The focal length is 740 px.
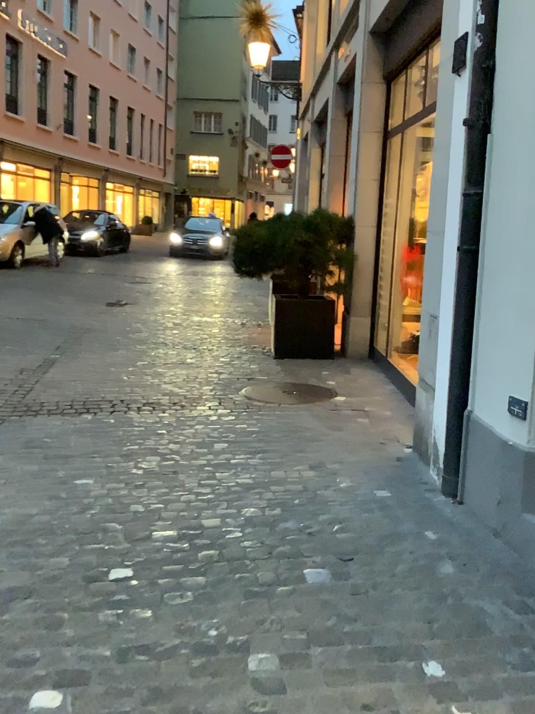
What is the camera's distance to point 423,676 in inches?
85.1

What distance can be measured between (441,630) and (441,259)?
2080 mm

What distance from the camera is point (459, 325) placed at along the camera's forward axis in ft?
11.9

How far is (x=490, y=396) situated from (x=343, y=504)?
0.84 metres

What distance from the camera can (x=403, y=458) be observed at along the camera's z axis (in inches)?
165

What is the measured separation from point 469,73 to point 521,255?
1.05 meters

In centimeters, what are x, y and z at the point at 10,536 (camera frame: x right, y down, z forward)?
(-104, 72, 307)

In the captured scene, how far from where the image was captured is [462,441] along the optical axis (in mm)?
3477

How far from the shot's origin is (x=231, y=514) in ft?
10.9

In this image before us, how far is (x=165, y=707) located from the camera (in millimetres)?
2011

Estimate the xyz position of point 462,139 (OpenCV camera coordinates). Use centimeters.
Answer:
(95, -106, 357)

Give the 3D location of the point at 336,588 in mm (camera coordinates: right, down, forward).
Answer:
(243, 814, 2673)

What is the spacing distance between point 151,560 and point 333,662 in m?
0.91

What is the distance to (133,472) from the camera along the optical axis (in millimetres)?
3856

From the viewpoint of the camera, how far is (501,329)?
125 inches

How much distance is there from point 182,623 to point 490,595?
107 centimetres

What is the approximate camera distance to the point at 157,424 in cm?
477
